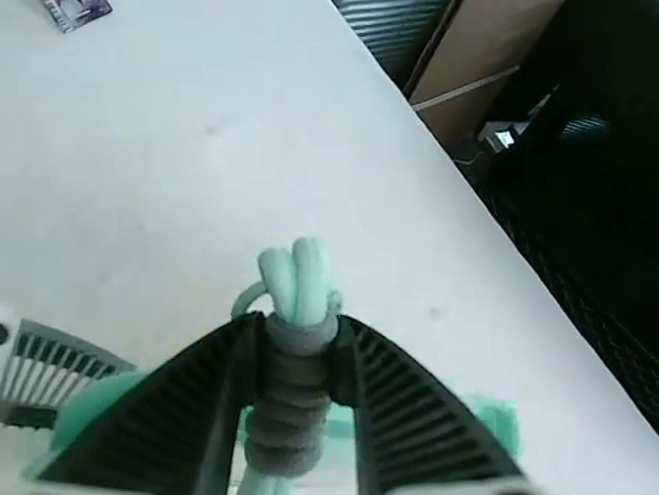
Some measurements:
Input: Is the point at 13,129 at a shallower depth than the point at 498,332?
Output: Yes
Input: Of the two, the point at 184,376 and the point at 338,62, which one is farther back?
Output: The point at 338,62
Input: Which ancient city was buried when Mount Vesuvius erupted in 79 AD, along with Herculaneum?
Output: Pompeii was buried by that eruption.
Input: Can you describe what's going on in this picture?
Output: Two black, ribbed gripper fingers are pinching a grey, foam-like cylinder with mint-green loops sticking out of its end, above a white tabletop. More mint-green material is visible below, with a comb-like grey and white item at the left edge. Past the table's edge it is dark, with a brown box and some other clutter.
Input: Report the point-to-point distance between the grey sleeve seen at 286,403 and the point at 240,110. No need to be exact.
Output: Roughly 39 centimetres
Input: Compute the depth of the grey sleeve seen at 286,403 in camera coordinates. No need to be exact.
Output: Roughly 13 centimetres
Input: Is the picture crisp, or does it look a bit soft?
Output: It looks rather soft and grainy, with much of the fine detail blurred.
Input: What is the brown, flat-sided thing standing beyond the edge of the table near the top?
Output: It looks like a cardboard box.
